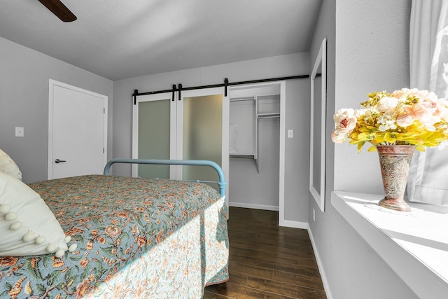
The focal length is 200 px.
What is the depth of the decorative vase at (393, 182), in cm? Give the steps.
Endpoints: (396, 145), (396, 210)
Actual size ≈ 26.5 cm
Size in the image = 210 − 145 = 65 px
Distance = focal length × actual size / size in the image = 200 × 26.5 / 65 = 81.5 cm
